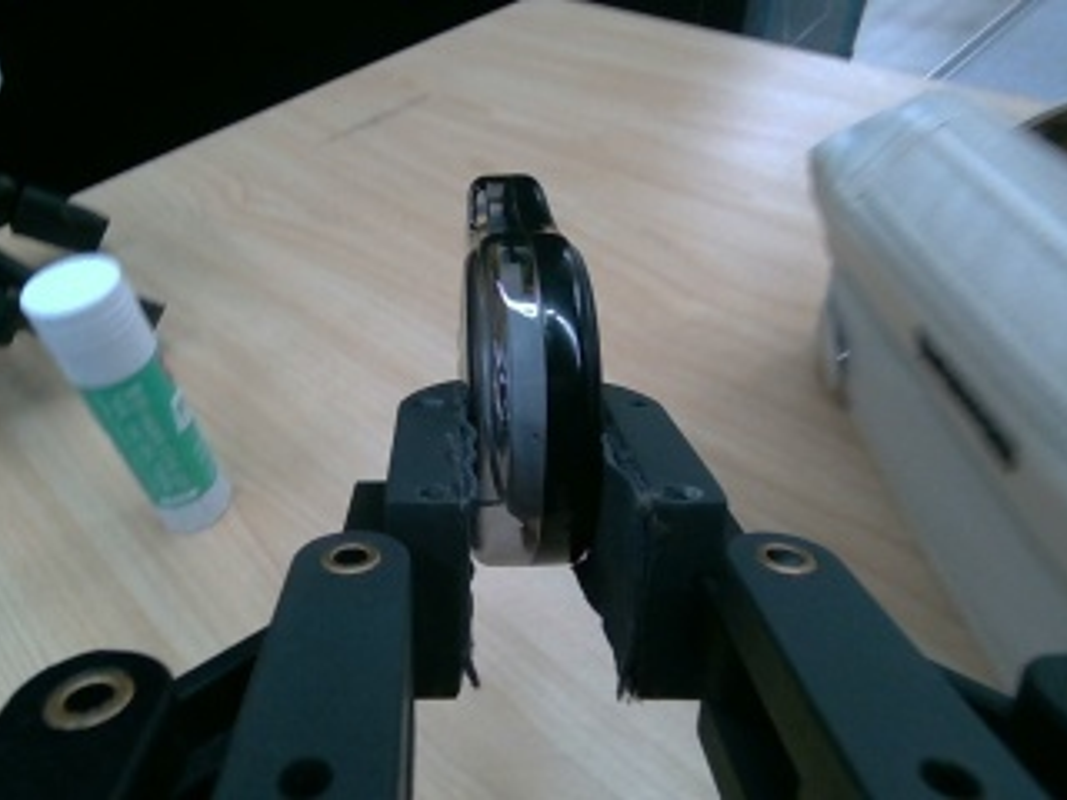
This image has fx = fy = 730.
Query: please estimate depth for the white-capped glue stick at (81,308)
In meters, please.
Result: Approximately 0.180 meters.
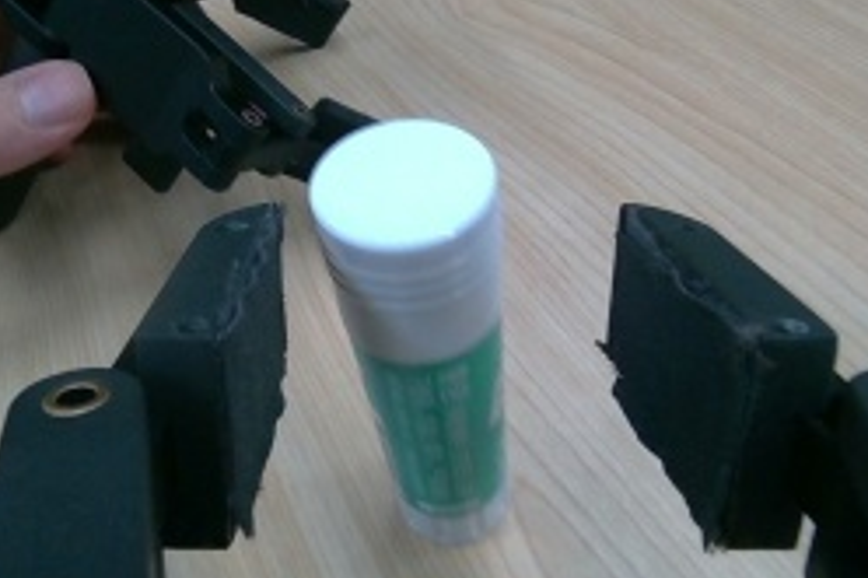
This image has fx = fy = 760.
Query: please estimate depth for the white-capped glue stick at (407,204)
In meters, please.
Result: Approximately 0.099 meters.
